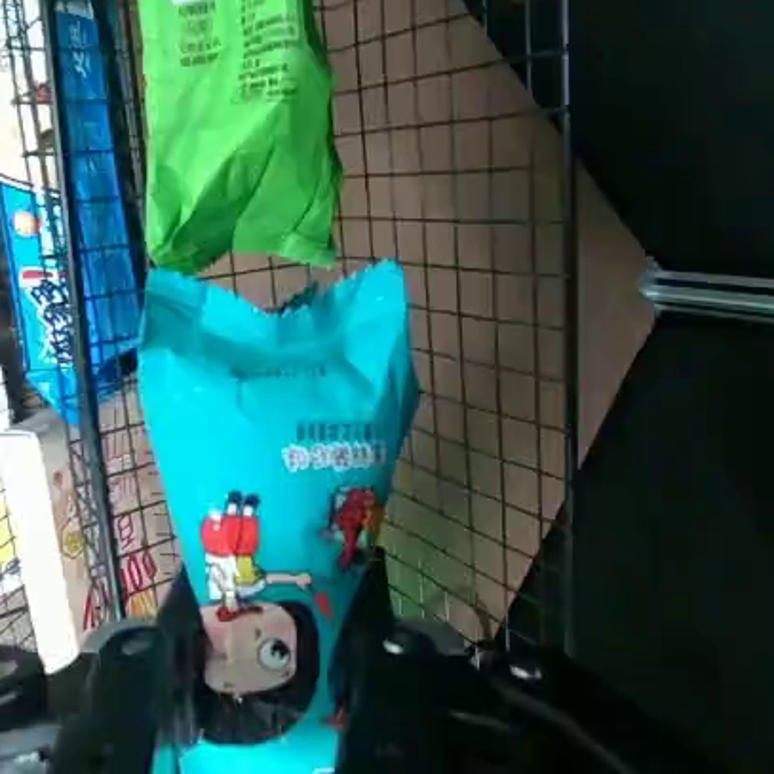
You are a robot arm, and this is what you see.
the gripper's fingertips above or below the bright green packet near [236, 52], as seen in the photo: Below
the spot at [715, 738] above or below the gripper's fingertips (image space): Below
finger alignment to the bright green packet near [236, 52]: Left by 0.6 inches, then up by 4.6 inches
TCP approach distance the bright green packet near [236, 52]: 1.4 inches
